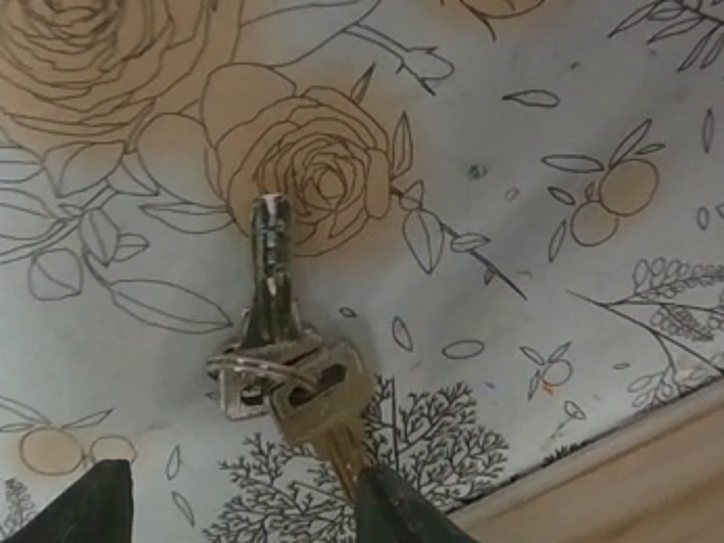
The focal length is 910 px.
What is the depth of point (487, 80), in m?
0.13
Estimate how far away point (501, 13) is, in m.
0.12
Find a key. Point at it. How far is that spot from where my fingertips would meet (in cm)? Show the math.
Where the fingertips would meet: pixel (243, 478), depth ≈ 14.9 cm
Key: pixel (316, 410), depth ≈ 15.5 cm
Ahead = object depth - fingertip depth = 15.5 - 14.9 = 0.6 cm
Right of the fingertips ≈ 1.2 cm
Down from the fingertips ≈ -1.1 cm
Straight-line distance = √(ahead² + right² + down²) = √(0.6² + 1.2² + (-1.1)²) = 1.7 cm
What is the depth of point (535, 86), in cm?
13.2
